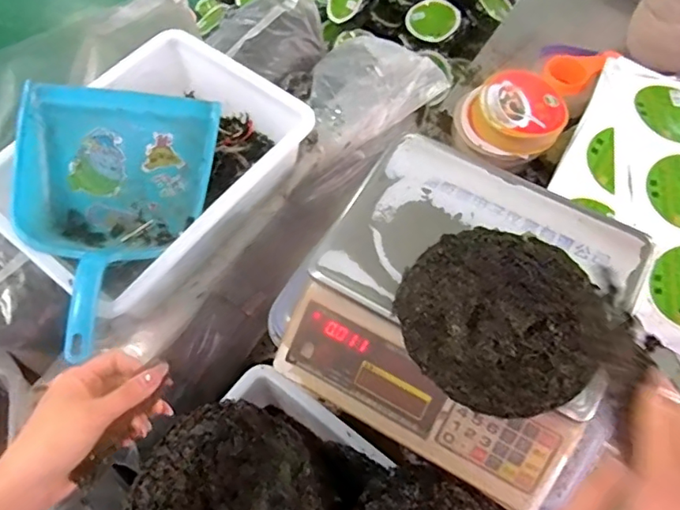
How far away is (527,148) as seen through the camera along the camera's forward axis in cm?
86.0

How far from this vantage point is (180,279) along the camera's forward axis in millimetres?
694

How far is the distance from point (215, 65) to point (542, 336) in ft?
1.825

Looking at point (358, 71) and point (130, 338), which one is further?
point (358, 71)

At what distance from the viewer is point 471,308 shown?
553mm

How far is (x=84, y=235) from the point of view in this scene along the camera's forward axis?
68.5 centimetres

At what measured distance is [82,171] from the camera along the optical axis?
68.4cm

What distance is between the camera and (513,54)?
1078 mm

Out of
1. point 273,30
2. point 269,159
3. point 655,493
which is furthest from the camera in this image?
point 273,30

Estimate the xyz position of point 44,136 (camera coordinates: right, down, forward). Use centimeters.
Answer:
(-35.4, -14.2, 66.1)

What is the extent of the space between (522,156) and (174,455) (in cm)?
65.8

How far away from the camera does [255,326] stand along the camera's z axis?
77.8 centimetres

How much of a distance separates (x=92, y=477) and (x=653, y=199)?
86.3cm

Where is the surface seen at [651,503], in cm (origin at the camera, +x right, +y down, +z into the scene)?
(15.4, 12.3, 27.3)

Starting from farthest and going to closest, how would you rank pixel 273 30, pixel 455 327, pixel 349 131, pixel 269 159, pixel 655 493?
pixel 273 30
pixel 349 131
pixel 269 159
pixel 455 327
pixel 655 493

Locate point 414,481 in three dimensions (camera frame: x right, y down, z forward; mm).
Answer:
(80, 245, 597)

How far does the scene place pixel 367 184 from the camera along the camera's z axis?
2.105 ft

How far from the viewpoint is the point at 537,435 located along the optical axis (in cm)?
55.8

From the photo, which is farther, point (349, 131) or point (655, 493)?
point (349, 131)

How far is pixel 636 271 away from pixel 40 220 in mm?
690

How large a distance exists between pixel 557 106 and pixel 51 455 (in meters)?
0.828

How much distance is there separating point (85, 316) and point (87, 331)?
16 millimetres

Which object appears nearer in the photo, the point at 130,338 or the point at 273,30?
the point at 130,338
